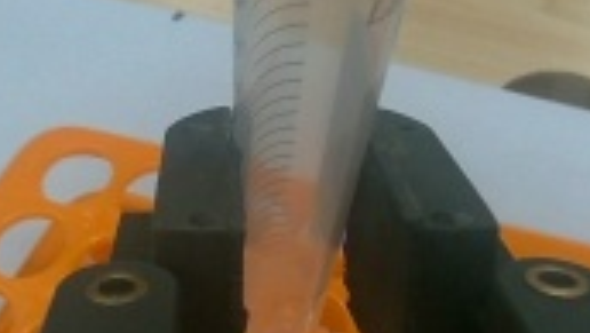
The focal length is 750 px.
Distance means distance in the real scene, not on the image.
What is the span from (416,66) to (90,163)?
16.1cm

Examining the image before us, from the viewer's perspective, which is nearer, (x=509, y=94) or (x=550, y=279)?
(x=550, y=279)

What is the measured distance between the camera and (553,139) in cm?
25.2

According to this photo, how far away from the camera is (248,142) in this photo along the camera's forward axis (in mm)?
84

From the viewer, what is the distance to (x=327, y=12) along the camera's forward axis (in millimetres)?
67

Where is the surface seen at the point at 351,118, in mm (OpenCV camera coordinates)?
(6, -5, 79)

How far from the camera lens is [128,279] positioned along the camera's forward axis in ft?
0.241

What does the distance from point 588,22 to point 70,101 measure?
0.710ft

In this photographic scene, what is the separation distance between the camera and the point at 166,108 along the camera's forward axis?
27.0 centimetres

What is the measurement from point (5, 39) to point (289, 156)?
10.13 inches

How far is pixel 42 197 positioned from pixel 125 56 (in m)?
0.124

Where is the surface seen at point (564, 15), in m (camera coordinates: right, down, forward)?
(0.114, -0.064, 0.328)

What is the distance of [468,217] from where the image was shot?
0.079 metres

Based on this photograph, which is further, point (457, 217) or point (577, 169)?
point (577, 169)

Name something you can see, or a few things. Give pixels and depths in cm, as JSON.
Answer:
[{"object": "tube", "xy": [313, 29], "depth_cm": 6.8}]

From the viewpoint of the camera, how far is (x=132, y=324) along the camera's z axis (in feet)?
0.219

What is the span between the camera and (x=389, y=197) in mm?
85

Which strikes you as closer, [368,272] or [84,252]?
[368,272]
